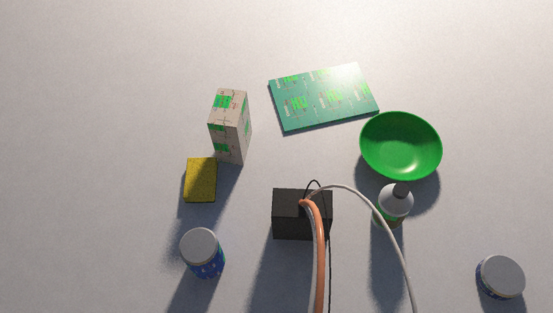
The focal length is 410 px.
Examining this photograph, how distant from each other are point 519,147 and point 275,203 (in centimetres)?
62.7

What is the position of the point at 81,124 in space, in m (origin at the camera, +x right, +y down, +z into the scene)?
(-0.496, -0.081, 1.048)

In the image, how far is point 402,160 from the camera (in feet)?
3.181

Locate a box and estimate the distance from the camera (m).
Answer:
[230, 126], 0.840 m

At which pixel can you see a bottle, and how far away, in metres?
(392, 205), 0.798 metres

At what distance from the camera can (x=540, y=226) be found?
2.903ft

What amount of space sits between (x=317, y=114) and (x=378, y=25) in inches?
14.87

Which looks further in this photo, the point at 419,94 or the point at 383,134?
the point at 419,94

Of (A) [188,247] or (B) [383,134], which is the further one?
(B) [383,134]

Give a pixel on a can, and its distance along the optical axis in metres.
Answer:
[500, 277], 0.798 metres

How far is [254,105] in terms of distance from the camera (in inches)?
41.97

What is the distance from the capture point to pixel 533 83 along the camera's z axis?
3.551 ft

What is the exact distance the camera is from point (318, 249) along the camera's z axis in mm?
585

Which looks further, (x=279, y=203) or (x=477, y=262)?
(x=477, y=262)

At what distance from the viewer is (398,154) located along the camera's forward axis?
0.979 metres

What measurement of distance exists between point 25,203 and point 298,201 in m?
0.636

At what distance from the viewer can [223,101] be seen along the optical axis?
0.873m

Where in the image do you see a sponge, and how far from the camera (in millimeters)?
(200, 180), 929 millimeters

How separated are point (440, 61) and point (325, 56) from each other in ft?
1.036

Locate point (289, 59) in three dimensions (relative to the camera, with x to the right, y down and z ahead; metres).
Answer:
(0.035, -0.272, 1.146)

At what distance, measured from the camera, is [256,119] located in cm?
104.4
